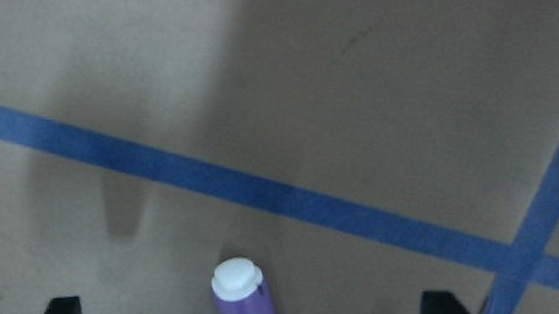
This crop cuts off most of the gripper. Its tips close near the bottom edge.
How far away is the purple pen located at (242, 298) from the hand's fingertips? I estimate 0.3 cm.
